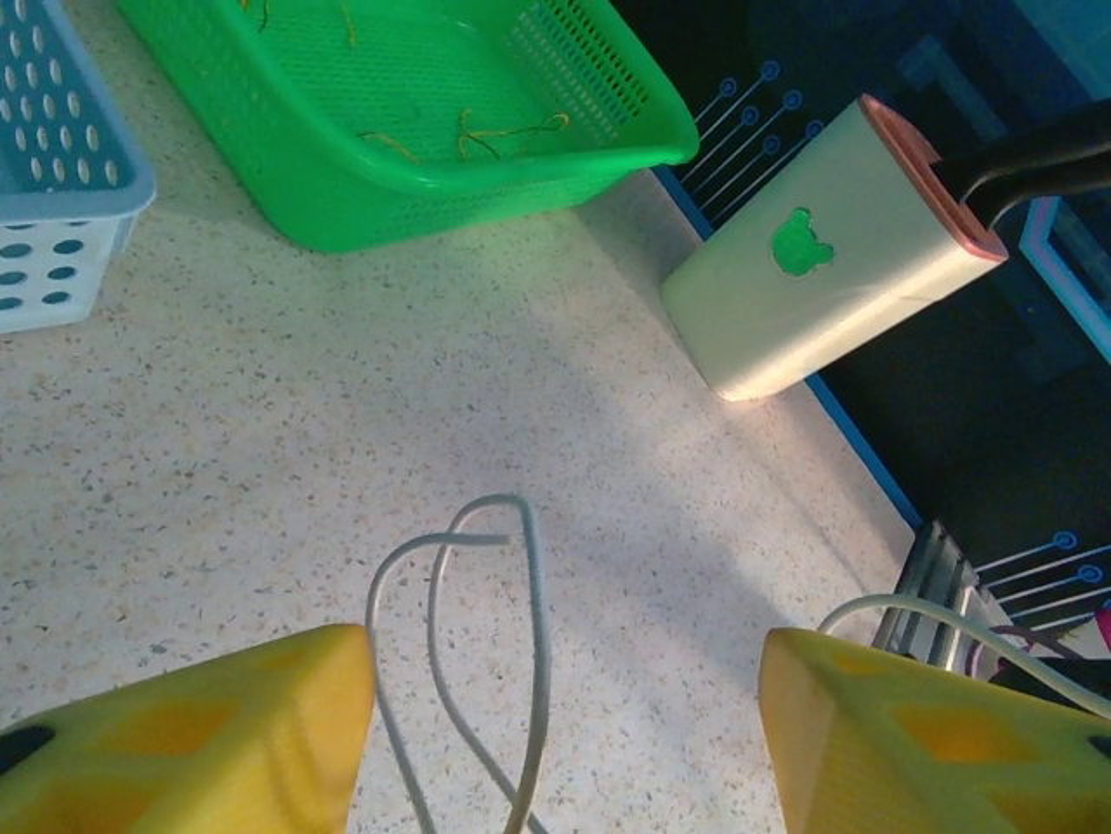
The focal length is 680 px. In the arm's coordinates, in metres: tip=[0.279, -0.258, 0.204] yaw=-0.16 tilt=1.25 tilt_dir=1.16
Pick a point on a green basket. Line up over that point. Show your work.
Green basket: pixel (375, 122)
Going straight down, the gripper lands at: (202, 827)
Gap right in the image ≈ -0.028 m (measured in the arm's xy plane; from this camera angle, the point appears right of the landing spot)
Gap up in the image ≈ 0.389 m
Image right, in the arm's axes = (cos(yaw), sin(yaw)) = (cos(-0.16), sin(-0.16)) = (0.987, -0.159)
Image up, in the arm's axes = (-sin(yaw), cos(yaw)) = (0.159, 0.987)
Move = gap right × image right + gap up × image up = -0.028 × (0.987, -0.159) + 0.389 × (0.159, 0.987) = (0.034, 0.388) m
New position = tip + move = (0.279, -0.258) + (0.034, 0.388) = (0.313, 0.130) m
Length of the move = √(0.034² + 0.388²) = 0.389 m
Already lined up (within 0.02 m)? 0.389 ≥ 0.02, so no
